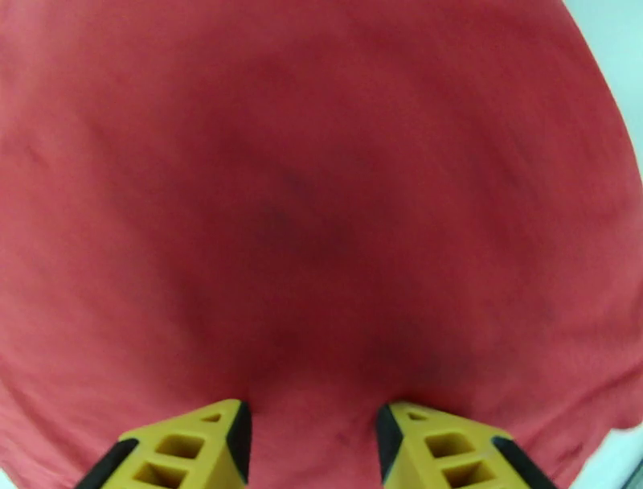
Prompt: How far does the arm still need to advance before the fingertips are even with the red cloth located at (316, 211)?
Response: Along the tool axis, the red cloth located at (316, 211) sits beyond the tool tip by 1.6 centimeters.

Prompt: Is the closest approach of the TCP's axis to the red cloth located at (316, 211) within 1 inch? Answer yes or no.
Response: no

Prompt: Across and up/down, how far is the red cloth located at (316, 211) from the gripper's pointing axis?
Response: The in-plane displacement from the gripper axis to the red cloth located at (316, 211) amounts to 0.3 centimeters to the left and 5.6 centimeters up.

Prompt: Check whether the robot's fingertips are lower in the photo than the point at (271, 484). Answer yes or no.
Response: No.

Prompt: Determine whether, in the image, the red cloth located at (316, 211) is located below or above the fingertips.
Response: The red cloth located at (316, 211) appears above the fingertips in the image.

